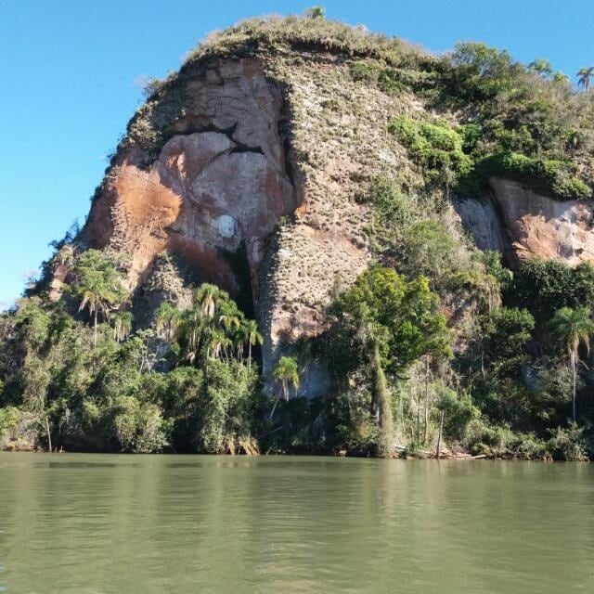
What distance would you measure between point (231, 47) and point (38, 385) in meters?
30.6

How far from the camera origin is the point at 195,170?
2222 inches

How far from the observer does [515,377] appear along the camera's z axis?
44.9m

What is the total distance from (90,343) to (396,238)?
2310cm

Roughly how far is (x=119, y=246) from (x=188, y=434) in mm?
20430

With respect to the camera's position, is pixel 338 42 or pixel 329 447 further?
pixel 338 42

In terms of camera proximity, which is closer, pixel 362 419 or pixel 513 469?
pixel 513 469

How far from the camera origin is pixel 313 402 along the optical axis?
41.5 metres

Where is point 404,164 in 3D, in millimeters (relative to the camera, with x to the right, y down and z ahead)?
(8357, -10311, 53688)

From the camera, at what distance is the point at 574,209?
50.8 metres

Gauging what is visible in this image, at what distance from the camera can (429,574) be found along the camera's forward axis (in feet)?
28.2

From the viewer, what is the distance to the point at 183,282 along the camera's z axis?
54031 millimetres

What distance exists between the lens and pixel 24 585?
786cm

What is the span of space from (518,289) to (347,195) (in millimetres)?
13927

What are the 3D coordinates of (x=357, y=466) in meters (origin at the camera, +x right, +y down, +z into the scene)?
(2.55, 7.09, 28.84)

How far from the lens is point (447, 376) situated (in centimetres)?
4409

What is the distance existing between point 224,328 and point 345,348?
33.9ft

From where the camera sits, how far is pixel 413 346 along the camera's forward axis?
38844mm

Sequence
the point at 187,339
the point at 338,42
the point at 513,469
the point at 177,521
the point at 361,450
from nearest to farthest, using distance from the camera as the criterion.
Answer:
the point at 177,521 → the point at 513,469 → the point at 361,450 → the point at 187,339 → the point at 338,42

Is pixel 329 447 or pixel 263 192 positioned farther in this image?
pixel 263 192

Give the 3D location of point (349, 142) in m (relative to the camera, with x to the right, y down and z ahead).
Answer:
(4.03, -11.86, 52.88)

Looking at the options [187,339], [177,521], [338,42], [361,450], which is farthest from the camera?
[338,42]

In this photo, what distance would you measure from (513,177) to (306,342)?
21.6 meters
